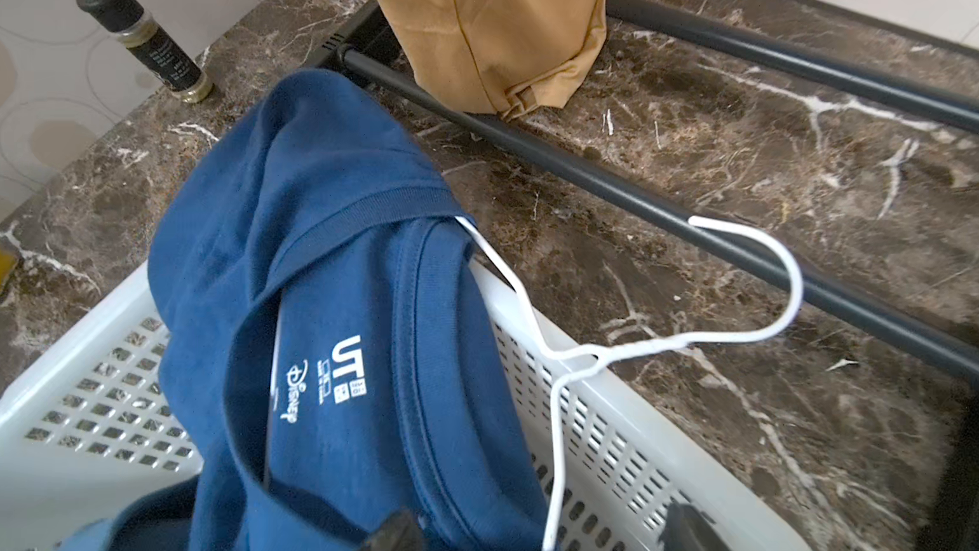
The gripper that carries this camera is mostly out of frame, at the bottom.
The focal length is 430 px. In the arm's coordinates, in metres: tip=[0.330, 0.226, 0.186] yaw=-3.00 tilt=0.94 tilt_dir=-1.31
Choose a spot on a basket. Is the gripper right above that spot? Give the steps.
Basket: at (82, 441)
Spot straight below the gripper: (589, 521)
Error right in the image: about -0.283 m
Error up in the image: about 0.035 m
Image right, in the arm's axes = (cos(yaw), sin(yaw)) = (cos(-3.00), sin(-3.00)) = (-0.990, -0.141)
Image up, in the arm's axes = (-sin(yaw), cos(yaw)) = (0.141, -0.990)
Move = error right * image right + error up * image up = -0.283 * (-0.990, -0.141) + 0.035 * (0.141, -0.990) = (0.285, 0.005) m
Target = tip + move = (0.330, 0.226) + (0.285, 0.005) = (0.615, 0.231) m
Length of the move = sqrt(0.285^2 + 0.005^2) = 0.285 m
Lined up (within 0.02 m)? 0.285 >= 0.02, so no
